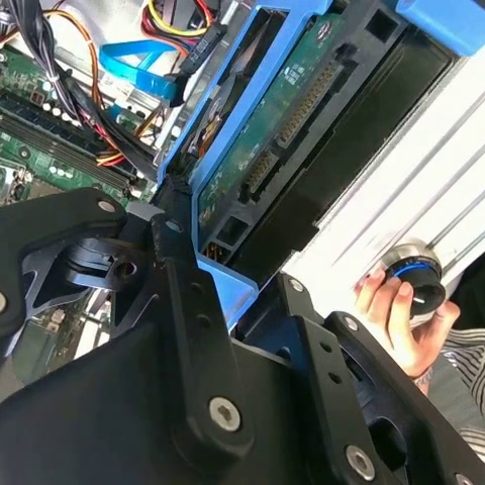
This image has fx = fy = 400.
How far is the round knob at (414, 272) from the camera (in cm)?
41.6
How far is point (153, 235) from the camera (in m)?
0.113
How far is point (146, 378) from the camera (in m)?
0.070
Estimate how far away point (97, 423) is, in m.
0.059
